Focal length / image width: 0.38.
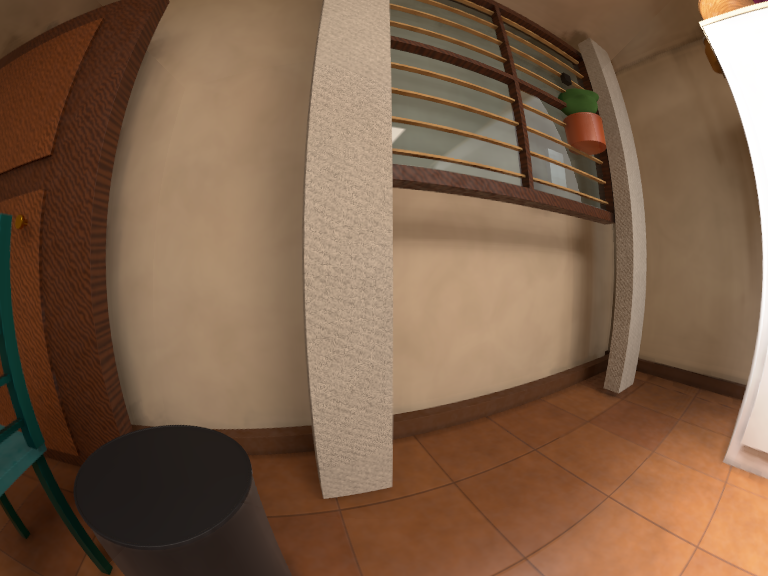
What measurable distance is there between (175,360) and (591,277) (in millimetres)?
2769

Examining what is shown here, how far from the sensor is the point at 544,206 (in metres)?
1.281

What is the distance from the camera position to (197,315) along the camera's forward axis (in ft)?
3.694

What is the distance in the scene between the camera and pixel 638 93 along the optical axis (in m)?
1.450

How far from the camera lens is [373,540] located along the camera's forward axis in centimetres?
67.9

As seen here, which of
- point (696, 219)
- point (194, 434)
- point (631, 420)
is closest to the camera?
point (194, 434)

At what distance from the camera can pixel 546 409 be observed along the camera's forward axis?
4.800 ft

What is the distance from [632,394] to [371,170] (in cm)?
211.3

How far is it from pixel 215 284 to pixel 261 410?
62.7 cm

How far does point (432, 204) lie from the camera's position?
144.2 cm

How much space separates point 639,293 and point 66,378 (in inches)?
116.78

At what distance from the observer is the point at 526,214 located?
1652mm

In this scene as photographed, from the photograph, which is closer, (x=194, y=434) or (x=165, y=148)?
(x=194, y=434)

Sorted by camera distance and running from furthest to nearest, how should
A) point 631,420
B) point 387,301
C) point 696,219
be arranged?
point 696,219, point 631,420, point 387,301

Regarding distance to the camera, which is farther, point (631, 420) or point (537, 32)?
point (537, 32)

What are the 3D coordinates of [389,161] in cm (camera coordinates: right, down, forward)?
(1.6, -37.1, 81.0)

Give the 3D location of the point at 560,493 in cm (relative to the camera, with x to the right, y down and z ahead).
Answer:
(66.6, 77.5, 77.7)

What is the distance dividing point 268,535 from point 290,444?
29.81 inches

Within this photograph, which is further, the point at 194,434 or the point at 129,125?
the point at 129,125

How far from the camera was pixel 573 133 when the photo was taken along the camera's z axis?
1.270m

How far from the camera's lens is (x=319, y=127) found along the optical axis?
73.8cm

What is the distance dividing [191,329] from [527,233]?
1.913 metres

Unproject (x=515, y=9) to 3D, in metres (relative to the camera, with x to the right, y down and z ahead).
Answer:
(0.930, -1.970, 1.260)
